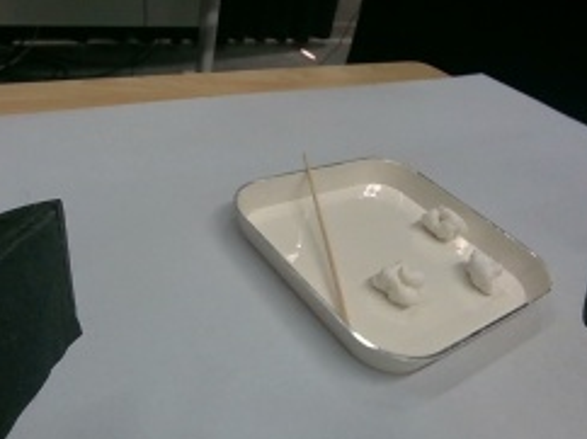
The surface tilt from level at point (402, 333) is 1°.
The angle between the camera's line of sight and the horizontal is 35°.
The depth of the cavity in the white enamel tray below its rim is 1.6 cm.
